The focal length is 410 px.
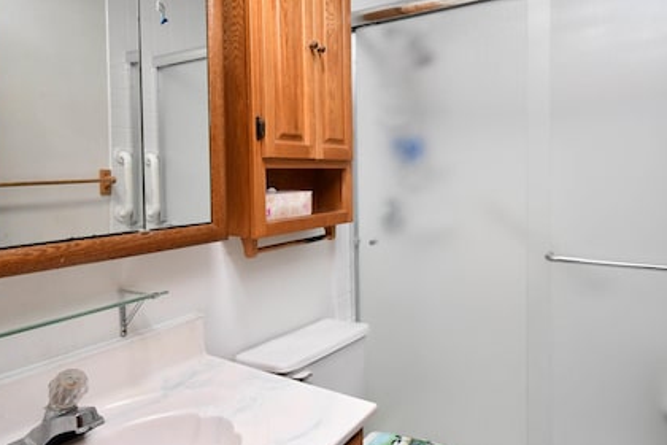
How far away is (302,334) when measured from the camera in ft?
4.86

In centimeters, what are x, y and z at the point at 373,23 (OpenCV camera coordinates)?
(18, -84, 165)

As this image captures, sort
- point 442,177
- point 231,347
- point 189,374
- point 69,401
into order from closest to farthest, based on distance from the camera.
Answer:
point 69,401, point 189,374, point 231,347, point 442,177

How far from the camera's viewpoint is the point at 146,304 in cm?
111

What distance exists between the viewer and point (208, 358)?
1.18 meters

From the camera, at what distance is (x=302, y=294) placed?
5.11 feet

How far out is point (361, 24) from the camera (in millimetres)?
1678

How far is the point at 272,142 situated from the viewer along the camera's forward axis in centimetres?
116

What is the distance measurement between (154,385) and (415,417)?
1125 millimetres

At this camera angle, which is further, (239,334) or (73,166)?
(239,334)

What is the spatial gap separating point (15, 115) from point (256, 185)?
0.50m

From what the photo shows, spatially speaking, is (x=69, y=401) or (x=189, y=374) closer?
(x=69, y=401)

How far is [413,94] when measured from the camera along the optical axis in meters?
1.62

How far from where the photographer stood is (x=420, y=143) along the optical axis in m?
1.62

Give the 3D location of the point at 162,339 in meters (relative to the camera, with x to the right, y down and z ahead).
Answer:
(-0.40, 0.28, 1.11)

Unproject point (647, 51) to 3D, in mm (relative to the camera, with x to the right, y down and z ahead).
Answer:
(973, -529, 1121)

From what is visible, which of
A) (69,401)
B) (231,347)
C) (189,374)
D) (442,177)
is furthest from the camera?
(442,177)

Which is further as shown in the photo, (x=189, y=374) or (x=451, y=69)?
(x=451, y=69)

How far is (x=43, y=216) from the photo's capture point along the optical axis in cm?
90

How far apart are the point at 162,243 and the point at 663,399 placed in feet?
5.01

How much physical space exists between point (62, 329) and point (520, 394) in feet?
4.63

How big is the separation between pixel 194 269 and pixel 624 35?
1.47 meters

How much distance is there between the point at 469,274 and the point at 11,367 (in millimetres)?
1307
